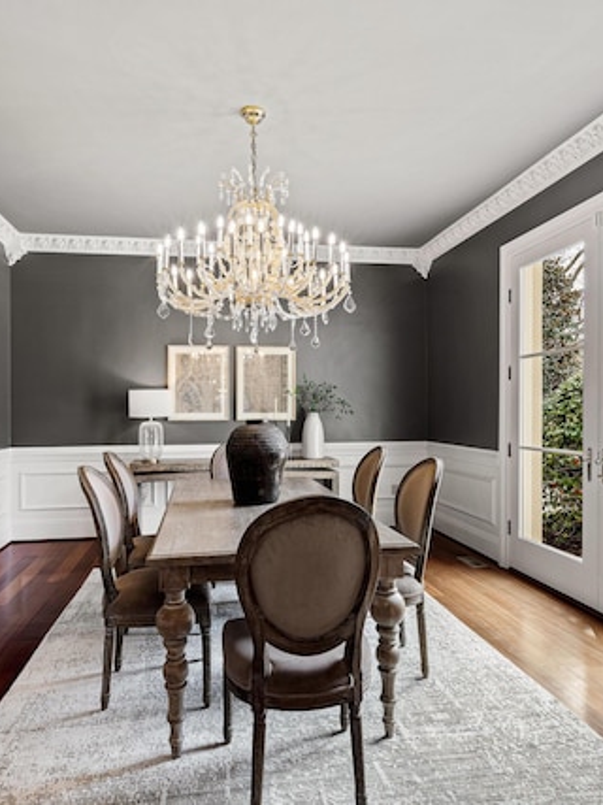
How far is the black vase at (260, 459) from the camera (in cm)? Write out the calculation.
Endpoints: (256, 422), (256, 505)
True size ≈ 38.8 cm
Apparent size = 505 − 422 = 83 px
Focal length ≈ 620 px
Depth = focal length × true size / apparent size = 620 × 38.8 / 83 = 289.8 cm
